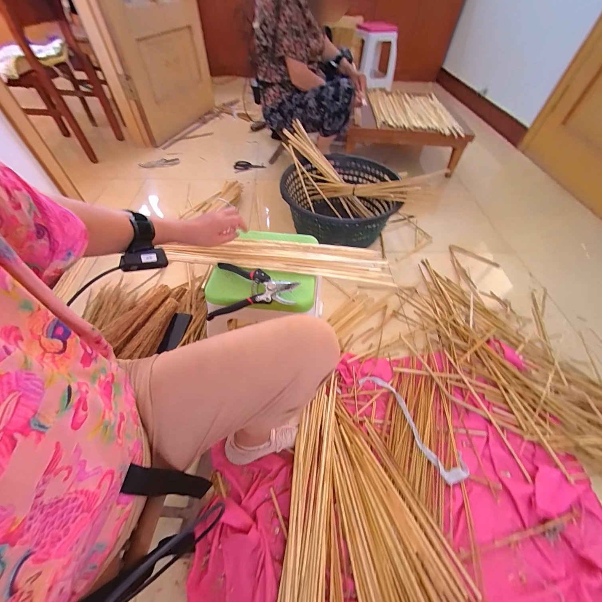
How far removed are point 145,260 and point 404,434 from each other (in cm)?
71.7

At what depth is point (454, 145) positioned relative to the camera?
138.6 cm

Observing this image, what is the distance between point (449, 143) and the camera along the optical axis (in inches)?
54.11

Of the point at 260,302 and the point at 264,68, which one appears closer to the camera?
the point at 260,302

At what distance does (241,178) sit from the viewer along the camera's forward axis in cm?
155.9

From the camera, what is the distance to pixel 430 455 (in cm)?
65.5

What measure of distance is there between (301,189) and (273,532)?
1216 mm

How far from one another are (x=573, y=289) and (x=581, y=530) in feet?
3.722

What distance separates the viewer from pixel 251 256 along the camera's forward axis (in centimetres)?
62.9

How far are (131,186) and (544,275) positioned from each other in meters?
2.323

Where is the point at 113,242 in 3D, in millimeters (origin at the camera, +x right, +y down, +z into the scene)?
(-300, -93, 427)

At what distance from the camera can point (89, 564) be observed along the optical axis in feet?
0.907

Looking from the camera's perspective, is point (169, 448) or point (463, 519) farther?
point (463, 519)

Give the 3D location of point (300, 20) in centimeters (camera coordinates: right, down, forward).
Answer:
(-0.1, -118.8, 112.7)

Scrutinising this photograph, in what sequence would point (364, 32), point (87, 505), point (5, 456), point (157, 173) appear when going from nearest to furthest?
point (5, 456) < point (87, 505) < point (157, 173) < point (364, 32)

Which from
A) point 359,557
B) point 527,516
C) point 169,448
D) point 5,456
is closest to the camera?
point 5,456

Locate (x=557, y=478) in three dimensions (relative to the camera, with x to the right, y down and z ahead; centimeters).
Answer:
(61.9, 42.8, 64.3)

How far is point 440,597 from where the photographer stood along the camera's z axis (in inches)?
20.08

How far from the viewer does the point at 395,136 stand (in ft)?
4.637

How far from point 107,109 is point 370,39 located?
1957 mm

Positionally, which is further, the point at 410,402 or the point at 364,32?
the point at 364,32

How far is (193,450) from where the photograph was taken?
40.3 cm

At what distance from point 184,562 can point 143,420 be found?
1.331ft
